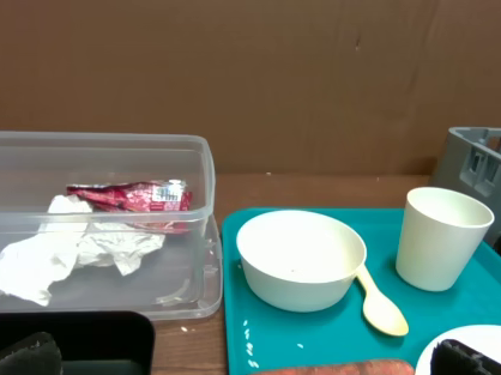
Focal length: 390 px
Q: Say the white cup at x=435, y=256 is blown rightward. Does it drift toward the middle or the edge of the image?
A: the edge
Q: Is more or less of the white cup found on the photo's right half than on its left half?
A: more
